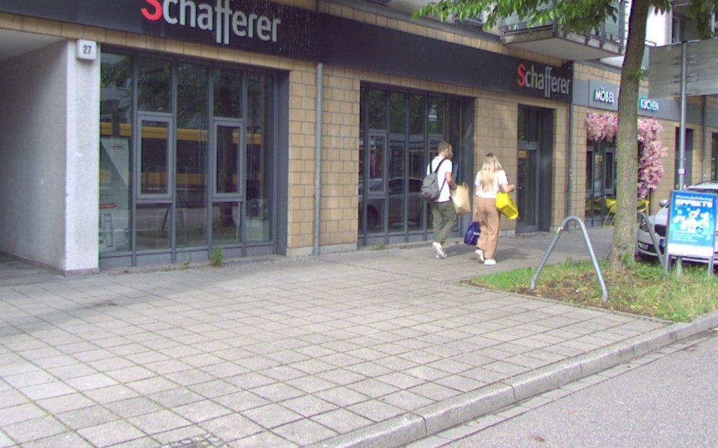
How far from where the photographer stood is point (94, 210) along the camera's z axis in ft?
28.4

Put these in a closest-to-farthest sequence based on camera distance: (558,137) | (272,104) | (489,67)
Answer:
(272,104)
(489,67)
(558,137)

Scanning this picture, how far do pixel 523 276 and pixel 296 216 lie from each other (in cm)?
376

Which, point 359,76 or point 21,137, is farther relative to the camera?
point 359,76

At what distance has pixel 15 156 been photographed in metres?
9.60

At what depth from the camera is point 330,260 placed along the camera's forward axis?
10688mm

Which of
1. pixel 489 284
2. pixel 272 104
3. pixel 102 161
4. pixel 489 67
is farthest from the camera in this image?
pixel 489 67

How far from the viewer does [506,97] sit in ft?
50.7

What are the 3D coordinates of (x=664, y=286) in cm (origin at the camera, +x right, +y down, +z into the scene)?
(371, 72, 886)

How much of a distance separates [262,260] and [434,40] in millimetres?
5633

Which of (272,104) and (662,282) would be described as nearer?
(662,282)

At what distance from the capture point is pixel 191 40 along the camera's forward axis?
9.41 metres

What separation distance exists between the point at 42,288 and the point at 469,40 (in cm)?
1008

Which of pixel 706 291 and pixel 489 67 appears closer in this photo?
pixel 706 291

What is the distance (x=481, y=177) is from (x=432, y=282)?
2.80 m

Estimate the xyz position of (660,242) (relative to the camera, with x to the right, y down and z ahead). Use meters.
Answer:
(4.58, 0.25, 11.05)

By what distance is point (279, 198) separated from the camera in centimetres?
1133

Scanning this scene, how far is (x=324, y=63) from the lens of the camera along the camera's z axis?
11.4m

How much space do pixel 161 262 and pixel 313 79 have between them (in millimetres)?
3861

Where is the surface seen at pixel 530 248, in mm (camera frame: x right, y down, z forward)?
(3233, 431, 13447)

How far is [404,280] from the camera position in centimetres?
911

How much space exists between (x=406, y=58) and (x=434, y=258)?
375cm

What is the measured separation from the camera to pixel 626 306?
8036 mm
